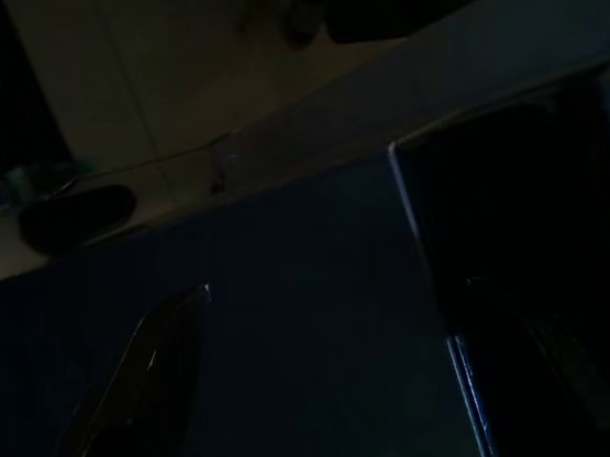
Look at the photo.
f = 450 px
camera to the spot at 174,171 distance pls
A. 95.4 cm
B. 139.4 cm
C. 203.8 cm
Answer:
A
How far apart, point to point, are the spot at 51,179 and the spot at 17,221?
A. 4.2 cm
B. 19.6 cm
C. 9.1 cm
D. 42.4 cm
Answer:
C
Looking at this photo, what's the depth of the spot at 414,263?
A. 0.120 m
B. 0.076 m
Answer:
A
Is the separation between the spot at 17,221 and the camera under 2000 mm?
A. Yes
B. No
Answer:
A
